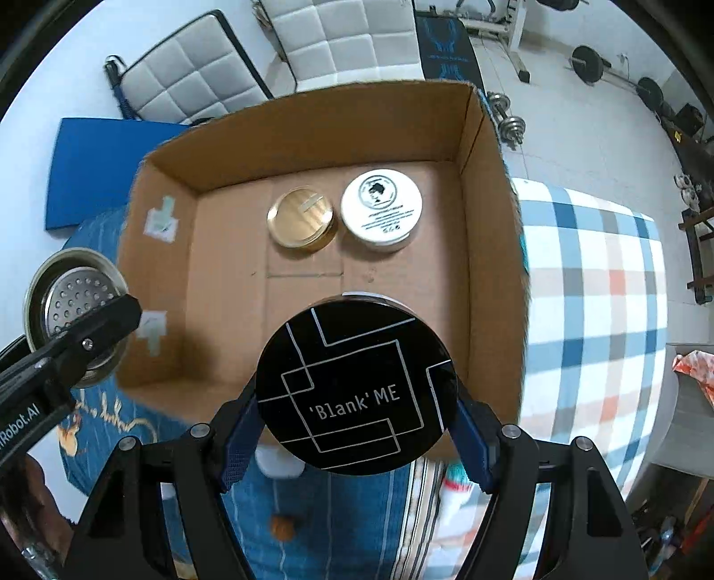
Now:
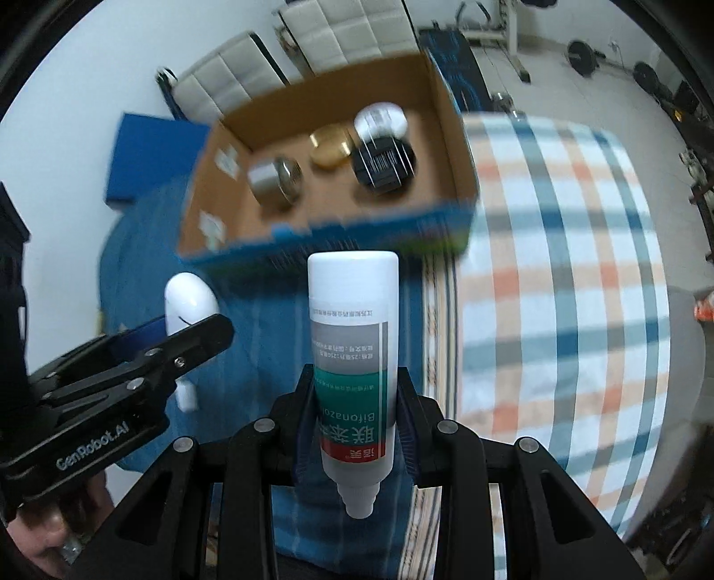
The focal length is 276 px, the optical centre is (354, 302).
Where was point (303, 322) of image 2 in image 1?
hidden
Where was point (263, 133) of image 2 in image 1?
[209, 174]
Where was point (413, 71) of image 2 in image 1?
[440, 107]
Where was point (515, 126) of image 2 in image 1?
[559, 208]
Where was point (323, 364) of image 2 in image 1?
moved
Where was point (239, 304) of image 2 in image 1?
hidden
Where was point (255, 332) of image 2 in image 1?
hidden
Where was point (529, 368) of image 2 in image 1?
hidden
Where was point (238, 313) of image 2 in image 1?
hidden
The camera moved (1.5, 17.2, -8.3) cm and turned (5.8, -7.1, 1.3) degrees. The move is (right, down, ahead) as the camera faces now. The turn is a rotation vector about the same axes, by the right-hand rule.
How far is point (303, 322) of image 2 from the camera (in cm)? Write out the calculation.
In image 1: hidden, so can't triangulate
Estimated depth ≈ 34.1 cm
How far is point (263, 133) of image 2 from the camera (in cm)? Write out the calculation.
In image 1: (209, 174)
Lens distortion: too large to triangulate
Estimated depth ≈ 39.8 cm
